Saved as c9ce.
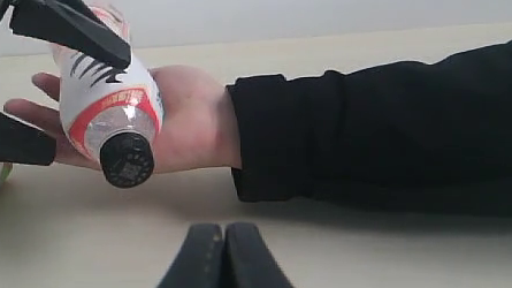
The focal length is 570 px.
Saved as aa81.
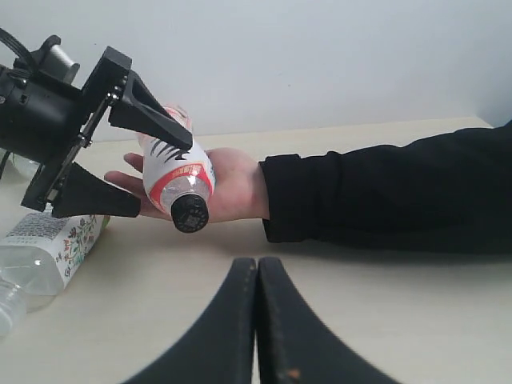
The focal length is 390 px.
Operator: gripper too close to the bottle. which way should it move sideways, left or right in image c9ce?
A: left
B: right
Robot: B
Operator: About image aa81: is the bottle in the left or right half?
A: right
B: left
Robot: B
